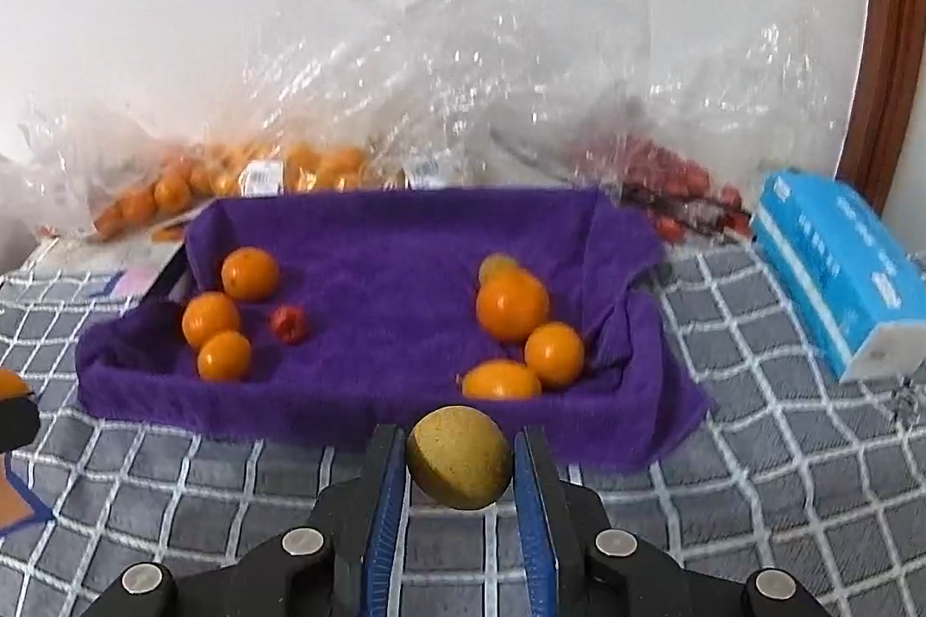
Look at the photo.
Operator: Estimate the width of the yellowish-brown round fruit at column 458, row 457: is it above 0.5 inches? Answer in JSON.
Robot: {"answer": true}
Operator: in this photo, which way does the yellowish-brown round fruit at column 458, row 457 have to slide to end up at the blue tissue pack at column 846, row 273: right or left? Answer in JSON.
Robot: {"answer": "right"}
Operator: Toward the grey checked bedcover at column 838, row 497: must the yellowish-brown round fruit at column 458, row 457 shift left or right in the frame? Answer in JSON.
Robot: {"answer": "right"}
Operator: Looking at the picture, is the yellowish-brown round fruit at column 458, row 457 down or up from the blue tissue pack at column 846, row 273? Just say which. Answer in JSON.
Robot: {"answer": "down"}
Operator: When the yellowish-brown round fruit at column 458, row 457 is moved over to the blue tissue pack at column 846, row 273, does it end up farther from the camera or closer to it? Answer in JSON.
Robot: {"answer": "farther"}
